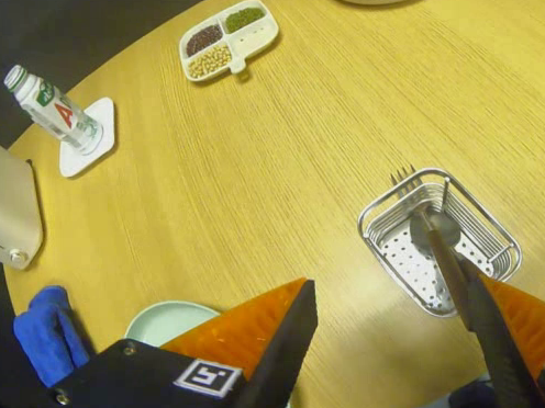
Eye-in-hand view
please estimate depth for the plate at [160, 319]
35.3 cm.
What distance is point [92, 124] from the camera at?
50.5 cm.
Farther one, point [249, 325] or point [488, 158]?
Point [488, 158].
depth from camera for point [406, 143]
33.0 cm.
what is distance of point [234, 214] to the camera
38.2 cm.
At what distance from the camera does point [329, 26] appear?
42.9 cm.
